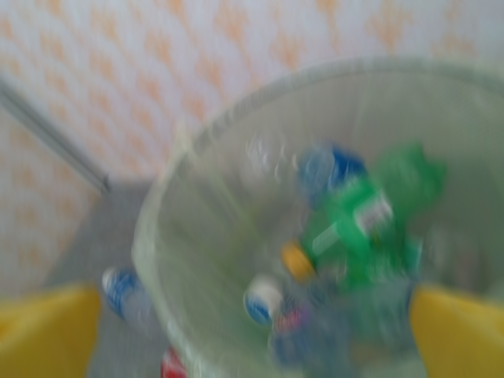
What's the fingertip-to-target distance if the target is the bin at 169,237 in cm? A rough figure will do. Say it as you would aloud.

Fifteen centimetres.

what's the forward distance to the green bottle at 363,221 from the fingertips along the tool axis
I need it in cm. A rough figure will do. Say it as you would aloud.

Fourteen centimetres.

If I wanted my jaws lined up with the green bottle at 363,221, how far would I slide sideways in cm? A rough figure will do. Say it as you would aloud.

Nine centimetres to the right.

